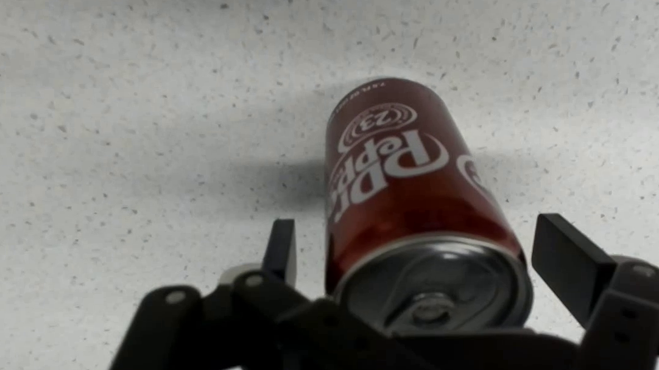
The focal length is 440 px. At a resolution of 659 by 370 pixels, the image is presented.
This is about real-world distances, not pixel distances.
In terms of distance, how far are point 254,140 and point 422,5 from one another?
0.094 metres

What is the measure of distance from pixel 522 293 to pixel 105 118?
0.183 m

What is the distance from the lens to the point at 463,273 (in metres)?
0.118

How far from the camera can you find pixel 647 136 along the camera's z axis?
0.209m

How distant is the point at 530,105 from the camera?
200mm

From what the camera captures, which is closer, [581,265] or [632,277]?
[632,277]

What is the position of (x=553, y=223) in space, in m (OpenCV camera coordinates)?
(0.073, 0.013, 0.145)

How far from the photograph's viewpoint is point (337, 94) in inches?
7.71

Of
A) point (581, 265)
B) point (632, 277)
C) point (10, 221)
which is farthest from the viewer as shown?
point (10, 221)

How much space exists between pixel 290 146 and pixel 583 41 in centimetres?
13.3

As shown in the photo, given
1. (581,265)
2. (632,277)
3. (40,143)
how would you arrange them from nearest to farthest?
(632,277) → (581,265) → (40,143)

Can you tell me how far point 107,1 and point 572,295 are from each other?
0.641ft

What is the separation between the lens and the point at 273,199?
22.7cm

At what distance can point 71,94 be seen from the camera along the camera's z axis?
0.638 ft

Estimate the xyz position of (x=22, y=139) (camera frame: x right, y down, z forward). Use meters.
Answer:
(-0.141, -0.021, 0.206)

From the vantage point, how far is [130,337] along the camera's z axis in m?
0.092

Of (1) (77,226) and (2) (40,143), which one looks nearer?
(2) (40,143)

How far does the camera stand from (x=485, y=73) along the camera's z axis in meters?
0.192

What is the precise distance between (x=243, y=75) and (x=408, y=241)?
4.51 inches

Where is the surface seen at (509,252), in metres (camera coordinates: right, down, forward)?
(0.046, 0.017, 0.114)

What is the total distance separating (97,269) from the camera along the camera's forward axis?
25.1 centimetres

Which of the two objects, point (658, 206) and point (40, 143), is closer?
point (40, 143)

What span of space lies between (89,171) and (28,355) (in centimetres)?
16.2
